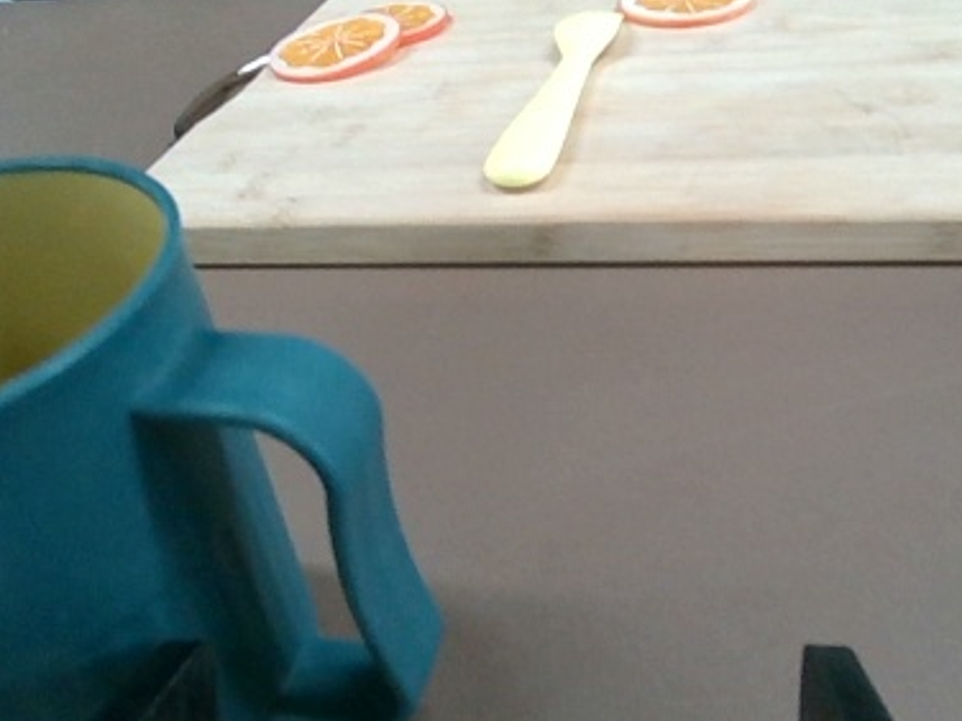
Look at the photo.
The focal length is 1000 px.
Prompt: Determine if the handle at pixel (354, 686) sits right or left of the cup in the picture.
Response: right

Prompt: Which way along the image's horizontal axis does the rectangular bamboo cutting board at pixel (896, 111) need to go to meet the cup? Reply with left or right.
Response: left

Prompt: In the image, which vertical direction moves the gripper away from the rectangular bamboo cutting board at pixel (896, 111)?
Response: down

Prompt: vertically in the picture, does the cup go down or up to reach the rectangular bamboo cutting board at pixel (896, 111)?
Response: up

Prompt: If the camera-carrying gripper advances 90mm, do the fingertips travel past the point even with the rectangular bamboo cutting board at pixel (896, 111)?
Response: No.

